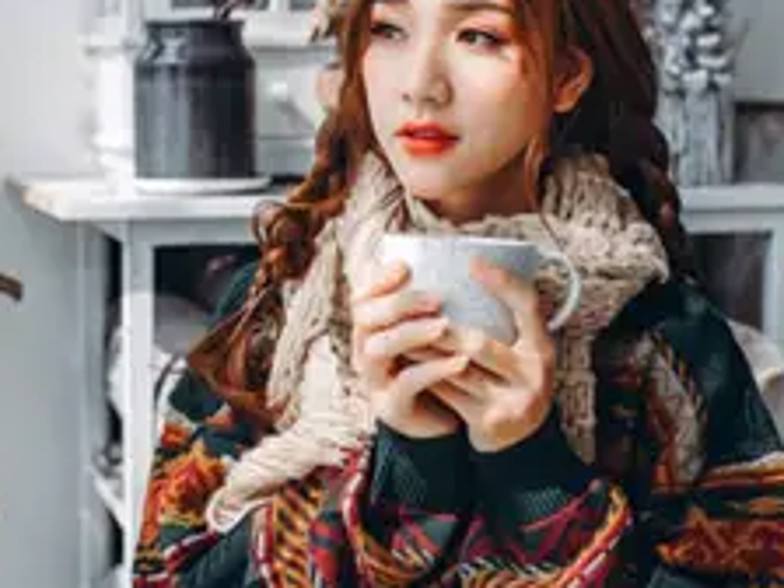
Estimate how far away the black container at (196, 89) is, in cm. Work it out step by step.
Edges: (196, 17), (196, 181)
Real span ≈ 19.5 cm
Span in pixels = 181 - 17 = 164 px
Focal length ≈ 1650 px
Distance from the camera = focal length × real span / span in pixels = 1650 × 19.5 / 164 = 196.2 cm
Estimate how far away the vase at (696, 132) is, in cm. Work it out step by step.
Edges: (693, 90), (693, 187)
Real span ≈ 13.6 cm
Span in pixels = 187 - 90 = 97 px
Distance from the camera = focal length × real span / span in pixels = 1650 × 13.6 / 97 = 231.3 cm
